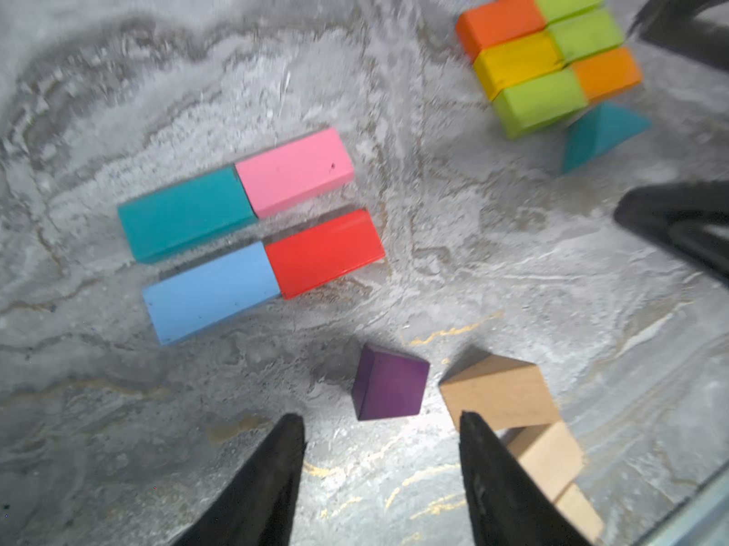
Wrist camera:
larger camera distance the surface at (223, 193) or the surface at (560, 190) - the surface at (560, 190)
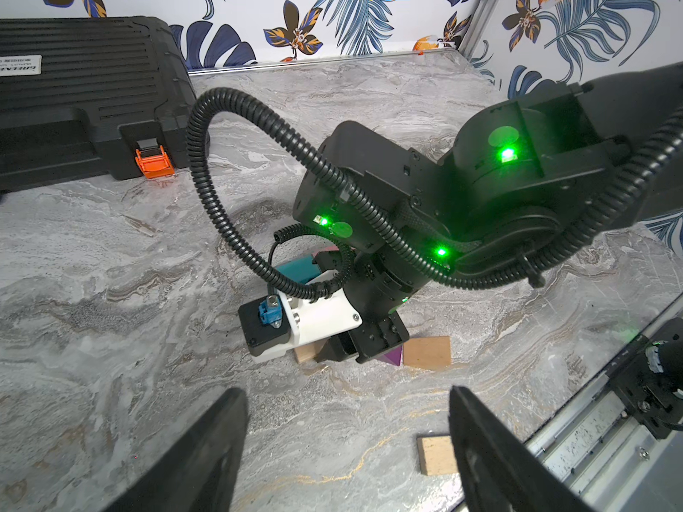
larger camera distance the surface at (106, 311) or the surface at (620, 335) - the surface at (620, 335)
